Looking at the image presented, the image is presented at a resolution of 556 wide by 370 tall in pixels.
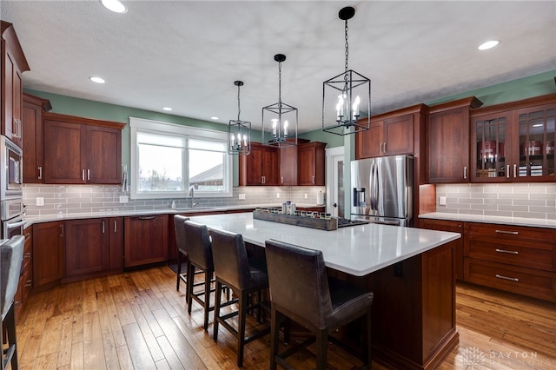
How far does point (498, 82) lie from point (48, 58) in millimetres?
5220

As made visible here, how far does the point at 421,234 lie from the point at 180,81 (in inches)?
124

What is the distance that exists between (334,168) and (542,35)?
3.78m

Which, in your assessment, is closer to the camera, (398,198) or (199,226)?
(199,226)

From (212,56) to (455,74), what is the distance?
283 cm

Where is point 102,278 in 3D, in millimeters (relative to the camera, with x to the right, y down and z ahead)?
(-2455, 1310, 3740)

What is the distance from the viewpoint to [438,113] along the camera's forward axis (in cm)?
374

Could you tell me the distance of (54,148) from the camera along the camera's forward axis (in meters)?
3.56

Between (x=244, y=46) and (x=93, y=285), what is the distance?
347 centimetres

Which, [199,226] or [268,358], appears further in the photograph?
[199,226]

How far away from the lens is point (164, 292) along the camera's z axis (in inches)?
127

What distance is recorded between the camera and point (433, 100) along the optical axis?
409cm

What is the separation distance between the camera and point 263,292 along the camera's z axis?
253 centimetres

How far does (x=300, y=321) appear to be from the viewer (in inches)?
58.9

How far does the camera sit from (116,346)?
83.6 inches

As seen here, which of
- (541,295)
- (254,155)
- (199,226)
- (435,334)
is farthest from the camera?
(254,155)

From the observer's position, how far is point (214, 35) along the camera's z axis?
235 cm

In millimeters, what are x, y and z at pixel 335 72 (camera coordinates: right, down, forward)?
(675, -1314, 3113)

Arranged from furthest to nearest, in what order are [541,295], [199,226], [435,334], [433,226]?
1. [433,226]
2. [541,295]
3. [199,226]
4. [435,334]

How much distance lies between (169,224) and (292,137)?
9.95 feet

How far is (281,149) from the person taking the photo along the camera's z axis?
6254 mm

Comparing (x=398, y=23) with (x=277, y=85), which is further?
(x=277, y=85)

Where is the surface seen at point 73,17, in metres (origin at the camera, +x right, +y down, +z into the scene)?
(-1.62, -1.32, 2.11)
